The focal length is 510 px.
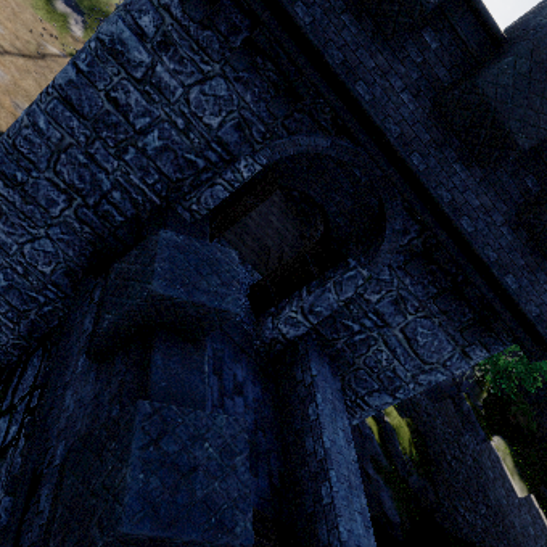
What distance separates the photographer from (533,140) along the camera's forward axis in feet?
24.8

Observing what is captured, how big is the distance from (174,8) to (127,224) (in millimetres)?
4027

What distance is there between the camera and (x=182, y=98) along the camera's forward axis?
8.59m

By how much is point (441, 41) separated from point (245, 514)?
675 cm

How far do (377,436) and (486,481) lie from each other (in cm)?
651

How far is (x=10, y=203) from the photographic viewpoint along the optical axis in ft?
32.8

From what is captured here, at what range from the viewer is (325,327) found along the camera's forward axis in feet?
36.1

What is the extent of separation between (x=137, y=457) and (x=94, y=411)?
7.64 feet

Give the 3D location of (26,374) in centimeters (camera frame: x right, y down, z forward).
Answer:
(-531, 212, 1118)

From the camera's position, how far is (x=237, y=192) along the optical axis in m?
10.7

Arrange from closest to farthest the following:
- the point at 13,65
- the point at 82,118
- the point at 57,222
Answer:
the point at 82,118 → the point at 57,222 → the point at 13,65

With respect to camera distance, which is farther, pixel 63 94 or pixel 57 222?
pixel 57 222

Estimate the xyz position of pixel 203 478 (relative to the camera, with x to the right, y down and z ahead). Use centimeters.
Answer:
(-73, 208, 549)

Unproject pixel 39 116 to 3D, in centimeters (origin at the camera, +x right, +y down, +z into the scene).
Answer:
(-424, -285, 900)

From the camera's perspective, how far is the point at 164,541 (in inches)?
197

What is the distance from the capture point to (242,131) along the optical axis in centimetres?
882

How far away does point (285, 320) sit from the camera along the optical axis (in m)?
10.8

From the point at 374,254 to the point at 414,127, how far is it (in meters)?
2.75

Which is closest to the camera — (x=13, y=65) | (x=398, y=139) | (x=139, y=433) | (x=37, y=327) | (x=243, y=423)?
(x=139, y=433)

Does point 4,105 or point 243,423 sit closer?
point 243,423

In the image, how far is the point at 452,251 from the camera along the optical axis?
9.32 meters

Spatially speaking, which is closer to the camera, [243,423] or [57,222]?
[243,423]

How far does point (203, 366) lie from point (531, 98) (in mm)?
6115
